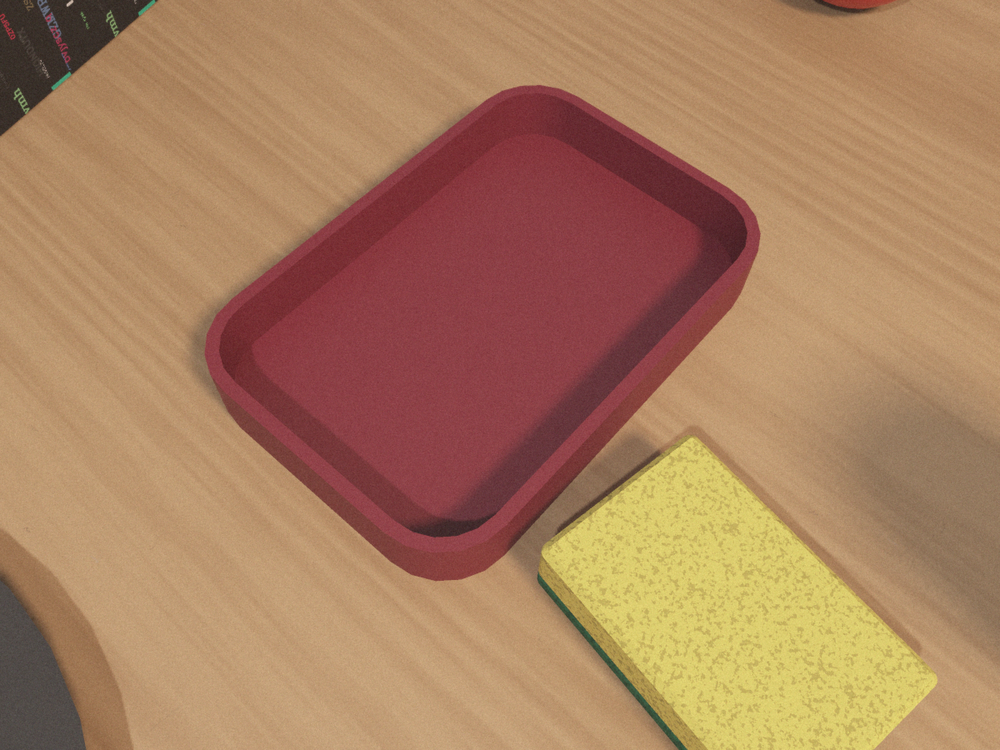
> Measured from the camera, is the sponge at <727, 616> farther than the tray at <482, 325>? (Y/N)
N
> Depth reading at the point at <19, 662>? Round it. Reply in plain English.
The picture puts the point at <19, 662> at a depth of 0.24 m.
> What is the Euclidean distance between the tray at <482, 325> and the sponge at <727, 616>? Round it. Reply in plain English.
The Euclidean distance from the tray at <482, 325> to the sponge at <727, 616> measures 0.13 m.
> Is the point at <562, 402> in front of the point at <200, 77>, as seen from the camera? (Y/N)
Y
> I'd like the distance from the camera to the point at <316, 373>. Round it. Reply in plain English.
The point at <316, 373> sits 0.30 m from the camera.
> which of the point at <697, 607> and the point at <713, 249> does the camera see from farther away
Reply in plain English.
For the point at <697, 607> versus the point at <713, 249>, the deeper object is the point at <713, 249>.
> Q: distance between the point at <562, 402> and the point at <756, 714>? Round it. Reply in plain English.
The distance of the point at <562, 402> from the point at <756, 714> is about 0.11 m.
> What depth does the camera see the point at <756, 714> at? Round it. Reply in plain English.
The point at <756, 714> has a depth from the camera of 0.23 m.
